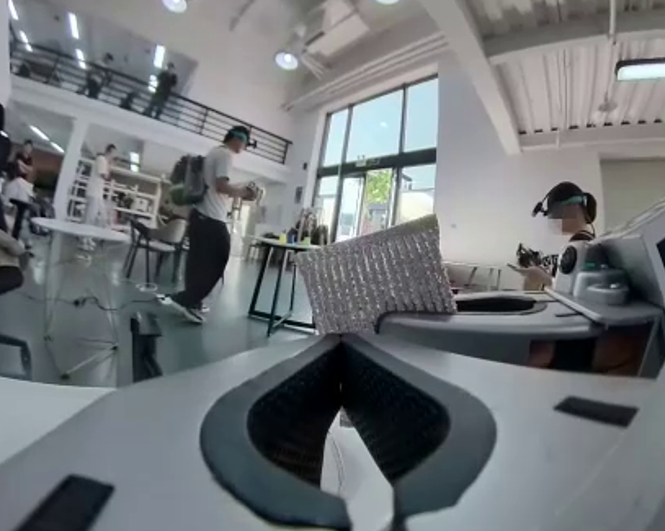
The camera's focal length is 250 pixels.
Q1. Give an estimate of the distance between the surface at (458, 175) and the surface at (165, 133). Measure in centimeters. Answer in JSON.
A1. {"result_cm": 606.3}

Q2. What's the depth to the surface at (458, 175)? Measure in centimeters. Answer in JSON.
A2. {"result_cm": 336.0}

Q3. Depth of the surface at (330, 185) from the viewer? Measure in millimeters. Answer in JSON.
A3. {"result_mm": 5775}

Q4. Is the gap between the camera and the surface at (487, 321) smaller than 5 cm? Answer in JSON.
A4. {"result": false}

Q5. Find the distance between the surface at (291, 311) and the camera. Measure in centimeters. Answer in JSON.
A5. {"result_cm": 251.0}

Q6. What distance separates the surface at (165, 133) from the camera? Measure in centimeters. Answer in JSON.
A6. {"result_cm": 440.8}

